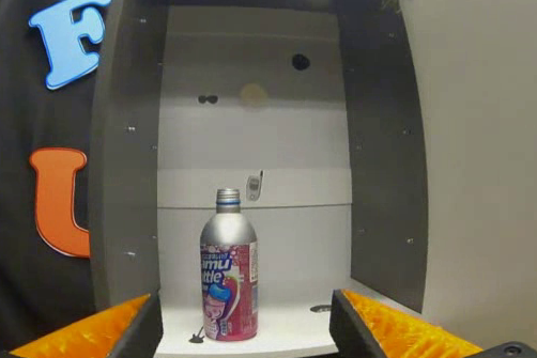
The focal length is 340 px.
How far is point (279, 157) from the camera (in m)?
0.583
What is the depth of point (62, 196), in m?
0.684
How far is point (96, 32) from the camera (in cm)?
81.5
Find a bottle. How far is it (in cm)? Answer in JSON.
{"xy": [229, 232], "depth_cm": 32.4}
